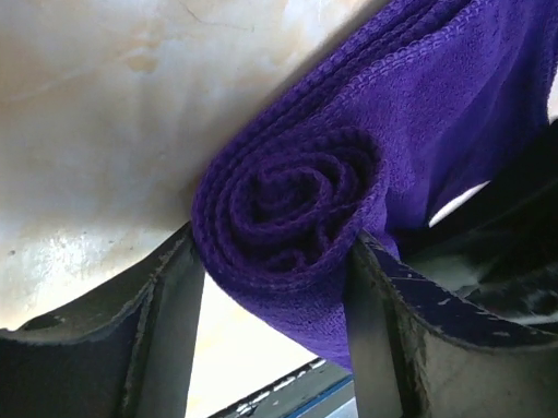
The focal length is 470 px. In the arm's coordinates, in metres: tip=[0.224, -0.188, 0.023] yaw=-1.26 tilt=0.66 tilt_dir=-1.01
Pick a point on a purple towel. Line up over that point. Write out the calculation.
Purple towel: pixel (415, 111)
Spot straight below the gripper: (270, 233)
Gap right in the picture ≈ 0.057 m
Gap up in the picture ≈ 0.025 m
Picture right, in the arm's axes = (cos(yaw), sin(yaw)) = (cos(-1.26), sin(-1.26)) = (0.306, -0.952)
Picture up, in the arm's axes = (-sin(yaw), cos(yaw)) = (0.952, 0.306)
Move = gap right * picture right + gap up * picture up = 0.057 * (0.306, -0.952) + 0.025 * (0.952, 0.306) = (0.041, -0.047) m
New position = tip + move = (0.224, -0.188) + (0.041, -0.047) = (0.265, -0.235) m
Length of the move = sqrt(0.041^2 + (-0.047)^2) = 0.062 m
Already lined up (within 0.02 m)? 0.062 >= 0.02, so no
